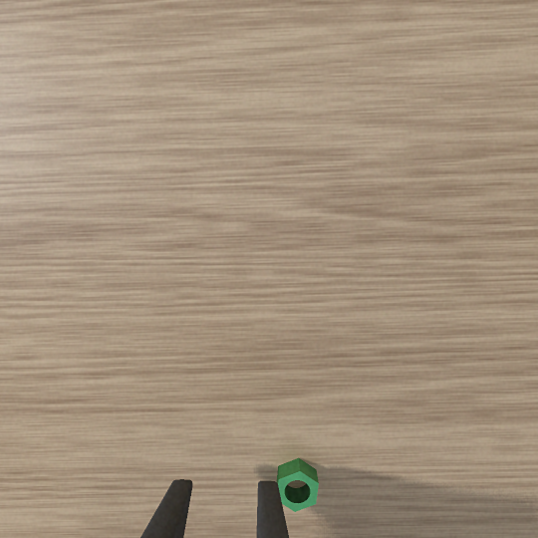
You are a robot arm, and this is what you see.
How deep is the nut relative to the fingertips, in the gripper's pointing direction in millimetres?
13
Measured only along the gripper's pointing direction, how far away from the fingertips is the spot at pixel (492, 233) in millimetres?
23
distance left right from fingers to the nut in millimetres? Positive means right.
23
What forward distance along the gripper's axis separates the fingertips from the spot at pixel (216, 511) in millimetres?
16
